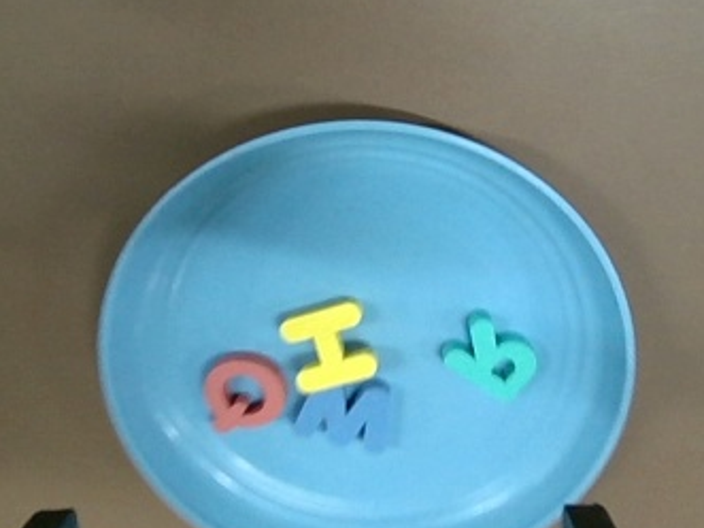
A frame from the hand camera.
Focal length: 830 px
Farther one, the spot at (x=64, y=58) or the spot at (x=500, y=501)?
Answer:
the spot at (x=500, y=501)
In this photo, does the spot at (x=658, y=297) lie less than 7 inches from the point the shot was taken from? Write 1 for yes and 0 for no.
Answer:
0
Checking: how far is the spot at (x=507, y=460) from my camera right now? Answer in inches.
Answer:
13.5 inches
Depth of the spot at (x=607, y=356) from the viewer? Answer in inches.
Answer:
12.2 inches
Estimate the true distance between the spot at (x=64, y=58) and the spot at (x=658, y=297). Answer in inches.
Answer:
9.3 inches
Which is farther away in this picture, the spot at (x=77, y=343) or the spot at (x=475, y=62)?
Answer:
the spot at (x=77, y=343)
